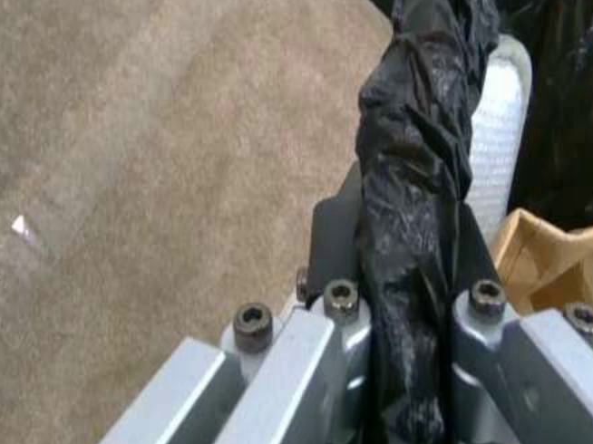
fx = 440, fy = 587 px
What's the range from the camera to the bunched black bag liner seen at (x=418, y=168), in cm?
10.8 centimeters
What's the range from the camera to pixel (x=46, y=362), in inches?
17.8 inches
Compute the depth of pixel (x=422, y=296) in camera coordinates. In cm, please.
9.8 centimeters
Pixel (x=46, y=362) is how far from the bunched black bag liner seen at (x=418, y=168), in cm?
45.0 centimeters
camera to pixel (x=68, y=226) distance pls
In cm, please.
50.1 centimeters
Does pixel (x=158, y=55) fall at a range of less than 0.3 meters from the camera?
nope
